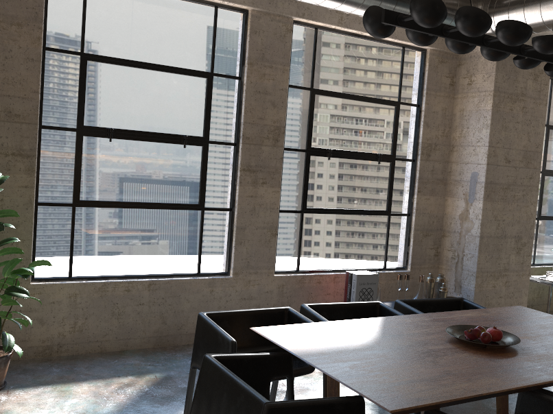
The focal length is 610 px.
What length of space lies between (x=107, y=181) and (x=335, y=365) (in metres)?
3.01

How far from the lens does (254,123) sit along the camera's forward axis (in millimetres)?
5801

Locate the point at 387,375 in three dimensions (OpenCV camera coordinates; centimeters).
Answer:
(54, 82, 293)

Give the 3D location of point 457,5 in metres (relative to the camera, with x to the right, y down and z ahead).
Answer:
(1.78, -1.98, 5.92)

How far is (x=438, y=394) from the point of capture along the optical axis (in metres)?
2.72

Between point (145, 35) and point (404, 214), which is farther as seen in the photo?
point (404, 214)

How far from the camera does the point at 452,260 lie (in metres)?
6.98

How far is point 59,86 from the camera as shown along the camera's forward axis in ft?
16.4

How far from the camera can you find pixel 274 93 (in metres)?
5.87

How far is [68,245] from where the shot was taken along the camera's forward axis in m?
5.16

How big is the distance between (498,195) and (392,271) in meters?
1.45

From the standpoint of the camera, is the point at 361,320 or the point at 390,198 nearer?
the point at 361,320

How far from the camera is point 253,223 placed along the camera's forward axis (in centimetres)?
590

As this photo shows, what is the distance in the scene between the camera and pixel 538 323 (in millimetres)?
4231

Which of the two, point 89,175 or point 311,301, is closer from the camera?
point 89,175

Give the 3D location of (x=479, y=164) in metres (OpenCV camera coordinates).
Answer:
(2.25, -0.47, 6.66)

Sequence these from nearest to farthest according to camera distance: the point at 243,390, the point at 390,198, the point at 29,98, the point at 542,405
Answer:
the point at 243,390 < the point at 542,405 < the point at 29,98 < the point at 390,198

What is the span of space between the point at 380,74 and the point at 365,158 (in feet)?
3.05

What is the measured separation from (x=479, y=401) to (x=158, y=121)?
11.7 feet

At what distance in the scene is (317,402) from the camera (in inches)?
105

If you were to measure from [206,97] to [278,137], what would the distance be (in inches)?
31.9

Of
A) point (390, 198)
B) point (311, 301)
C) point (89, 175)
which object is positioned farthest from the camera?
point (390, 198)

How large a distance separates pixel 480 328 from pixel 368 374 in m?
1.11
